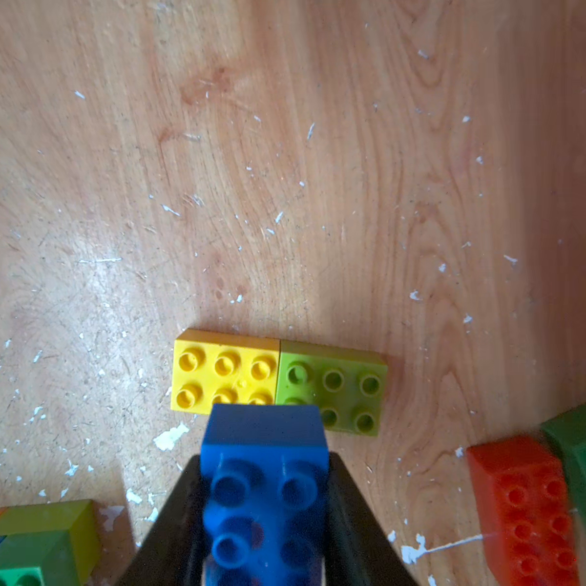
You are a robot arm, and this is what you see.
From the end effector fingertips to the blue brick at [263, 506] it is 2 centimetres.
